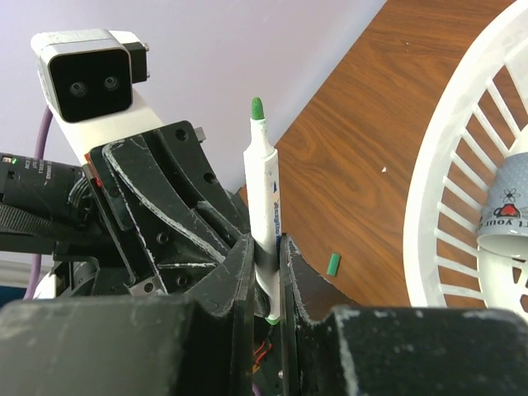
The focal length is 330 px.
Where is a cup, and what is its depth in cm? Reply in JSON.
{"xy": [503, 227], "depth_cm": 27.3}
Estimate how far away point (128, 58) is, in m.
0.182
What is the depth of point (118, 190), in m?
0.180
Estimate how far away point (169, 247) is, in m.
0.184
